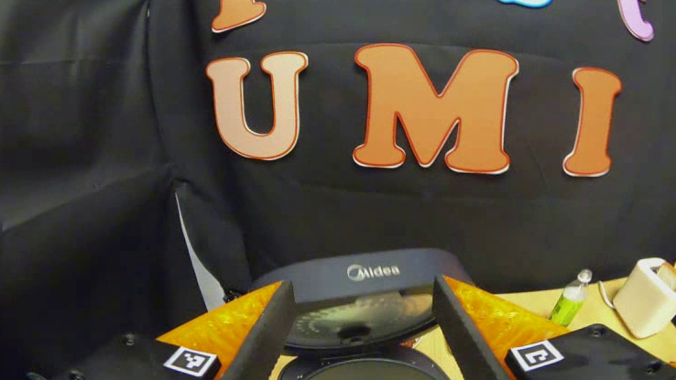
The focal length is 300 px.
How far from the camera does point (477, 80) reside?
0.516 metres

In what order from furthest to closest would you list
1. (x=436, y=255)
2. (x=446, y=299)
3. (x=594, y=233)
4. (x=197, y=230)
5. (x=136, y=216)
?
(x=197, y=230), (x=136, y=216), (x=594, y=233), (x=436, y=255), (x=446, y=299)

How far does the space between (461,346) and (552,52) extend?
681mm

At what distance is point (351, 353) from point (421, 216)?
0.400 meters

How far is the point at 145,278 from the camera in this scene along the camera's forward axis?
771 millimetres

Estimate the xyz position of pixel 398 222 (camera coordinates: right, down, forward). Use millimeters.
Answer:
(142, 90, 674)

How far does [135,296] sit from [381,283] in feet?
3.020

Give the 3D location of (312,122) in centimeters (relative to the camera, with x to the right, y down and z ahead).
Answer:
(-6.0, -17.7, 65.9)

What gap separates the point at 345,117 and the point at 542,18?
544 millimetres

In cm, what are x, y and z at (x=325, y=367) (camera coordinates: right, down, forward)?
(-2.1, 28.0, 33.4)

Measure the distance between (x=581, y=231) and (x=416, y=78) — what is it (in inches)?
24.13

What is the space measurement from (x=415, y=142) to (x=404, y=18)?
1.039 ft

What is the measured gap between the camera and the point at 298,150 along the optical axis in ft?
2.280

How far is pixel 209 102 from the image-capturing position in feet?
2.580

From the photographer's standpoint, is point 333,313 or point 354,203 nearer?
point 333,313

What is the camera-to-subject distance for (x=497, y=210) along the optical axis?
1.964 feet

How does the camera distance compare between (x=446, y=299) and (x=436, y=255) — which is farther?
(x=436, y=255)

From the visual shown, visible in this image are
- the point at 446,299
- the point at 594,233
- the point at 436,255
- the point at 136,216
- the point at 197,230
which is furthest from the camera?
the point at 197,230

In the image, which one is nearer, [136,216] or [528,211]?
[528,211]

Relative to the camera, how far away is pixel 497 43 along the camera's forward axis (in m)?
0.477

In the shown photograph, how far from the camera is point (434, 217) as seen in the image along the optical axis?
2.115 ft

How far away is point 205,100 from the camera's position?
0.781 meters

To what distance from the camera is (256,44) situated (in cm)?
63.5
